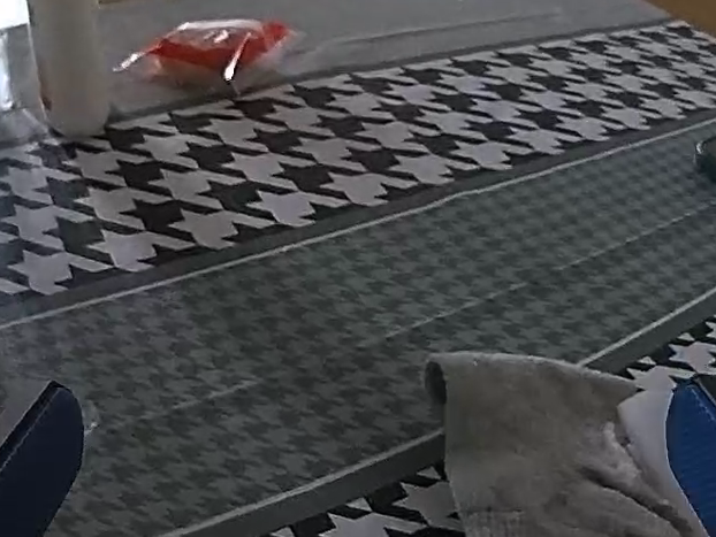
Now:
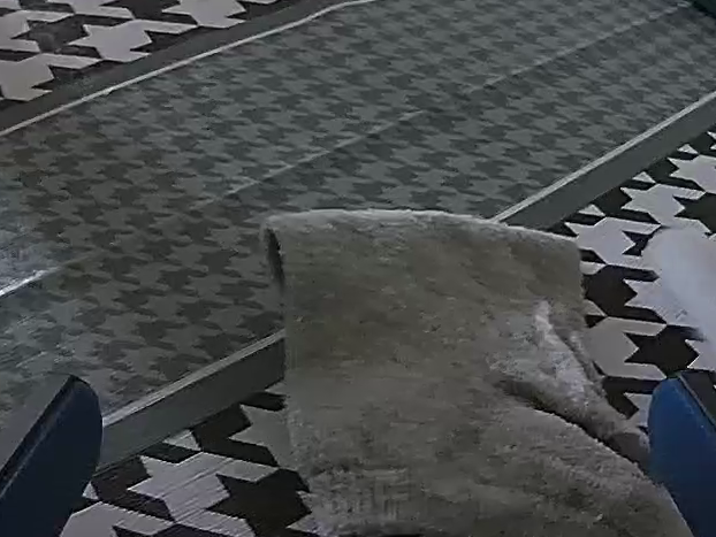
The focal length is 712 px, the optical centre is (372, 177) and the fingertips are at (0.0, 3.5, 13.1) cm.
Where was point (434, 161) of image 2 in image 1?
[534, 321]
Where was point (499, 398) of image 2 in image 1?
[579, 479]
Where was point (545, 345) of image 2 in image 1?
[610, 449]
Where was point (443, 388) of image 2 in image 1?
[544, 469]
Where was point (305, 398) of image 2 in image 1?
[458, 471]
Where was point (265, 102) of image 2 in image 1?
[408, 270]
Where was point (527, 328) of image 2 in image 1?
[599, 438]
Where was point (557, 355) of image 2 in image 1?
[618, 456]
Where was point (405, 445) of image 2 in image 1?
[523, 498]
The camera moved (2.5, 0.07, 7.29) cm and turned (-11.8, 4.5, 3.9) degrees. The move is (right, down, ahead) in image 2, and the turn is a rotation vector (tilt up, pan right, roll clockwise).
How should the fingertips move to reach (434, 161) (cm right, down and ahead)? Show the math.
Match in image 1: (534, 321)
Lens distortion: too large to triangulate
Depth ≈ 20.1 cm
Right of the camera = (x − centre x) × depth / focal length = (434 − 372) × 20.1 / 712 = 1.8 cm
Down from the camera = (y − centre y) × depth / focal length = (161 − 177) × 20.1 / 712 = -0.5 cm
Offset = (right, down, depth) − fingertips = (1.8, -0.5, 20.1) − (0.0, 3.5, 13.1) = (1.8, -4.0, 7.0) cm
Between the fingers? no
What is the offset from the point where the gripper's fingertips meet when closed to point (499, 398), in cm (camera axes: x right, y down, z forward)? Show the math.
Match in image 1: (579, 479)
Lens distortion: too large to triangulate
Depth ≈ 12.9 cm
Right of the camera ≈ 2.4 cm
Down from the camera ≈ 4.2 cm
Offset = (right, down, depth) − fingertips = (2.4, 4.2, 12.9) − (0.0, 3.5, 13.1) = (2.4, 0.7, -0.2) cm
Between the fingers? maybe
